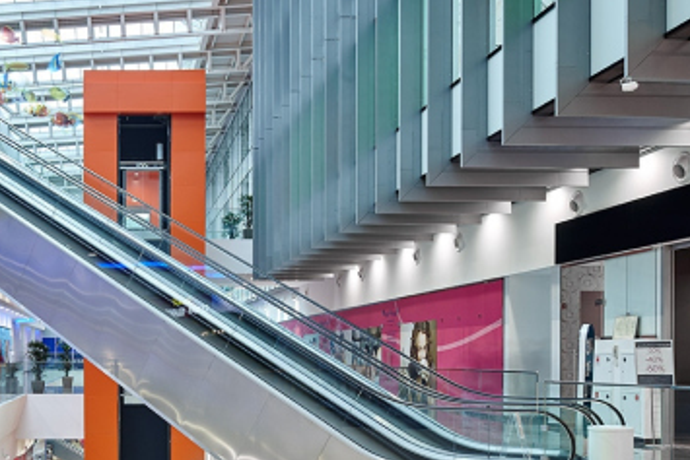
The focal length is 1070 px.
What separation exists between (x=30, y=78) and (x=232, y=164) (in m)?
14.8

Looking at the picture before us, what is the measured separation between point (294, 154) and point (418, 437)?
1543cm

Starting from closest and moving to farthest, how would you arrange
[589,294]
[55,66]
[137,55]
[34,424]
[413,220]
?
[589,294] → [413,220] → [34,424] → [55,66] → [137,55]

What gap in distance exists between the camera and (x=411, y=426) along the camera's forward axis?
9.50m

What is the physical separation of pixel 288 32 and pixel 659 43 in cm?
1827

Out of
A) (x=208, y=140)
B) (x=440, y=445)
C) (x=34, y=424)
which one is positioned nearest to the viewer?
(x=440, y=445)

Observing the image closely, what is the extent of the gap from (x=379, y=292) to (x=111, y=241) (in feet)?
39.3

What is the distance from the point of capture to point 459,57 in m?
12.4

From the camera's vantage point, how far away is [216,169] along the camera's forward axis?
64.5m

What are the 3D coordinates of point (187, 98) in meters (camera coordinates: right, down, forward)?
(-3.33, -2.79, 22.53)

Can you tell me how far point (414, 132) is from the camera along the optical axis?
14.2 meters

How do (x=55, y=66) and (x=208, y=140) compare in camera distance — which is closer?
(x=55, y=66)

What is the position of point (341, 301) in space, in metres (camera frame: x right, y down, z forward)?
(-0.11, 1.97, 29.19)

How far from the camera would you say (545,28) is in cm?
1056

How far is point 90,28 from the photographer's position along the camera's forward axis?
115ft

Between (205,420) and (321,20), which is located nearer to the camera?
(205,420)

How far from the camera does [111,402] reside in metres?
21.8

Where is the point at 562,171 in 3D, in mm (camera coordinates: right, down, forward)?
(2515, -672, 12466)

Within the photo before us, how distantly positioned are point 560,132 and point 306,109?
12404 millimetres

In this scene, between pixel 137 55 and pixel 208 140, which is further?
pixel 208 140

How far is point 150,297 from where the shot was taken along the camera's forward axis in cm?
1125

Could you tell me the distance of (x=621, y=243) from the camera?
1209 cm

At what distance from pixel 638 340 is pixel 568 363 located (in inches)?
81.1
